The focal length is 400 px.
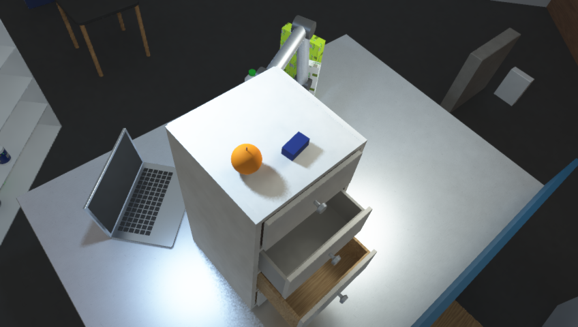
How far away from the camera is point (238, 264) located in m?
1.043

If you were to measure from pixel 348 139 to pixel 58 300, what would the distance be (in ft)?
5.977

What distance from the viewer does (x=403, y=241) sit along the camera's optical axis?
144.3 centimetres

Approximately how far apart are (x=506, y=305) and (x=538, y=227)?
615 millimetres

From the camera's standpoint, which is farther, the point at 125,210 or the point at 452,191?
the point at 452,191

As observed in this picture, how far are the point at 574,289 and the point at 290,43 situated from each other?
219.8 centimetres

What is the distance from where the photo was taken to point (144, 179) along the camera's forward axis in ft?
4.833

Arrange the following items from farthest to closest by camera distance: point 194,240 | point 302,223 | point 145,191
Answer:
point 145,191, point 194,240, point 302,223

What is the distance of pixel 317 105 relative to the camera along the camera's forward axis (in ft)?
3.128

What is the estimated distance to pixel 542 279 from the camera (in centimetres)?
228.2

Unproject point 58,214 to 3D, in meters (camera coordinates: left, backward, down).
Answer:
(0.802, -1.376, 0.176)

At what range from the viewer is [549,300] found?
2.213 meters

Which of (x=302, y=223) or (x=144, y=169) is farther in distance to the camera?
(x=144, y=169)

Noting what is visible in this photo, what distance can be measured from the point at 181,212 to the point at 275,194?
0.716 meters

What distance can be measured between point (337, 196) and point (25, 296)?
1.784 m

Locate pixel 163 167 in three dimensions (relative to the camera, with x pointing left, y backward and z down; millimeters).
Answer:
(480, -1511, 17)

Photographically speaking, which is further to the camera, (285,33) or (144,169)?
(285,33)

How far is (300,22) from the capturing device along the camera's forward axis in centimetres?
133.4

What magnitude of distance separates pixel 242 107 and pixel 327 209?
39.6 centimetres

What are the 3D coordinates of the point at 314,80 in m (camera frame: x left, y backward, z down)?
(-0.111, -1.722, -0.360)

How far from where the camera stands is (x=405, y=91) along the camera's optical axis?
190.1 cm

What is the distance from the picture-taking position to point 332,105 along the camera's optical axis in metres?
1.800

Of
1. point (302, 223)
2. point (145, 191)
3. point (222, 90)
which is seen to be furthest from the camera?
point (222, 90)
